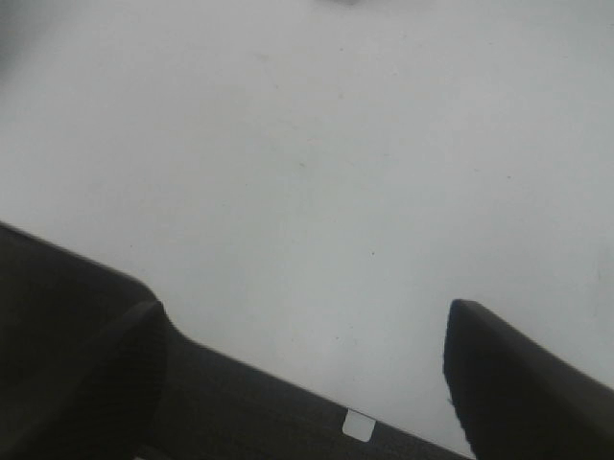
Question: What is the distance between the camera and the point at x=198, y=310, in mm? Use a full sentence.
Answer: The point at x=198, y=310 is at a depth of 359 mm.

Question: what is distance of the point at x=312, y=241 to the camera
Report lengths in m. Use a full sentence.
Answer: From the lens, the point at x=312, y=241 is about 0.389 m away.

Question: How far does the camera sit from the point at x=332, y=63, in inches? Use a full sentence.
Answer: The point at x=332, y=63 sits 17.9 in from the camera.

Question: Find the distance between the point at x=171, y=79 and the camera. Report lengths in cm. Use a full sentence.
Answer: The estimated depth of the point at x=171, y=79 from the camera is 42.9 cm.

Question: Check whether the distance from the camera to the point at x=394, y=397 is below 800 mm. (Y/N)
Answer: Y.

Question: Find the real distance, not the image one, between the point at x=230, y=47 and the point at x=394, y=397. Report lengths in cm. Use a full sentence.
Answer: The point at x=230, y=47 and the point at x=394, y=397 sit about 33.3 cm from each other.

